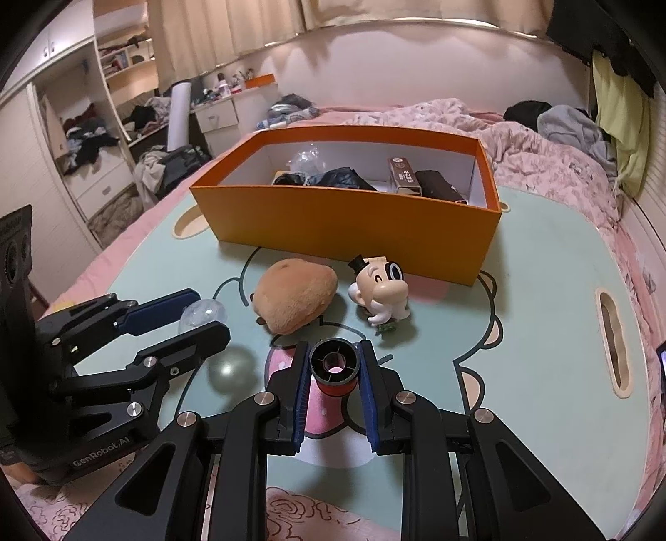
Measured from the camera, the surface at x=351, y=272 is 7.5 inches away.
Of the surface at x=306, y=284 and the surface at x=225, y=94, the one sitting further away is the surface at x=225, y=94.
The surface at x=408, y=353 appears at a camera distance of 5.7 inches.
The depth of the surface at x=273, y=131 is 9.9 inches.
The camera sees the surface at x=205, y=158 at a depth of 57.1 inches.
